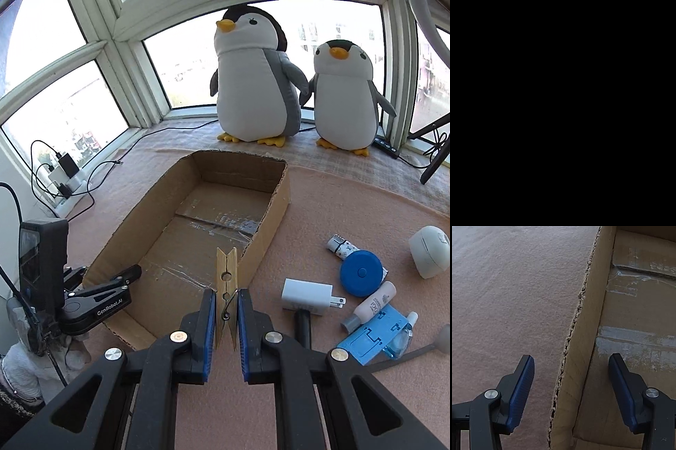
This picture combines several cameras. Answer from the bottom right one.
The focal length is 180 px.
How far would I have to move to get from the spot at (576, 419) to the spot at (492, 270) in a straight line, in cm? 17.5 centimeters
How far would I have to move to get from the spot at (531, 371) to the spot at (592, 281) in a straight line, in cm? 6.9 centimeters
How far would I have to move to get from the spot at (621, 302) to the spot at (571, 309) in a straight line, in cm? 4.5 centimeters
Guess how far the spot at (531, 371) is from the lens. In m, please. 0.118 meters
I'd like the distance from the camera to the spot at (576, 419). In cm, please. 11.4 centimeters
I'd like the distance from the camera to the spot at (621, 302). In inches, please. 6.0 inches
